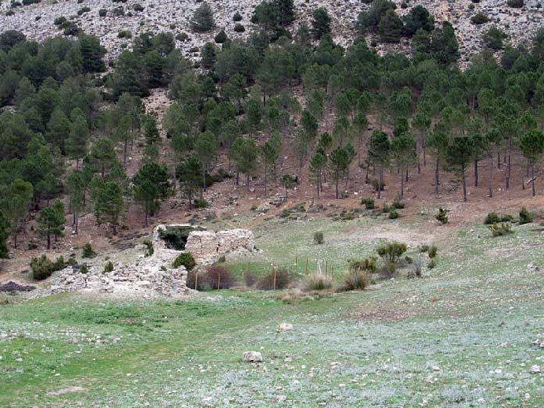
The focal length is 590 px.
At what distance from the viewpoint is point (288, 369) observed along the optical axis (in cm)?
1388

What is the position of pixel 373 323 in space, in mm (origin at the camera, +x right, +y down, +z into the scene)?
(3358, 3949, 19590)

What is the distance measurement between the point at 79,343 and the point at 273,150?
178ft

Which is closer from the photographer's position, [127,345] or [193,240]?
[127,345]

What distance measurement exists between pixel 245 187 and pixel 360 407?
216ft

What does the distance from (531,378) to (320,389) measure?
12.6ft

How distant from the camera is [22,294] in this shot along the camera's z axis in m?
40.2

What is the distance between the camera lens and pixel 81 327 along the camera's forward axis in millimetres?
20080

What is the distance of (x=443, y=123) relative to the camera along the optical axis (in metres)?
68.8

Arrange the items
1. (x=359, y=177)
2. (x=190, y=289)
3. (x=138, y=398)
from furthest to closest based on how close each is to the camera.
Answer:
(x=359, y=177) > (x=190, y=289) > (x=138, y=398)

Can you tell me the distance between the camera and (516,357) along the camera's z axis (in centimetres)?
1232

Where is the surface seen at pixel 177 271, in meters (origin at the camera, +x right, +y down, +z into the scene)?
(-5.00, 3.56, 31.04)

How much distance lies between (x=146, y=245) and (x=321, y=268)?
2340cm

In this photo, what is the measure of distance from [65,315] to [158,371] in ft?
30.7

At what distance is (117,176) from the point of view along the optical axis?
70.0 metres

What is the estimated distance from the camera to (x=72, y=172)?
72974mm

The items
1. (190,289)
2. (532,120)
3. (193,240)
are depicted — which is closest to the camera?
(190,289)

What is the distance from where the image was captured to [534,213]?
4834 cm

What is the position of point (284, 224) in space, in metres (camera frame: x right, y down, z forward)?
(1.26, 2.10, 59.44)

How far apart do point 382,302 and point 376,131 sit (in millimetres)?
46618

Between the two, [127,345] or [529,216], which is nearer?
[127,345]

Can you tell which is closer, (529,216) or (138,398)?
(138,398)

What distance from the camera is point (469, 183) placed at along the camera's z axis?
219 feet
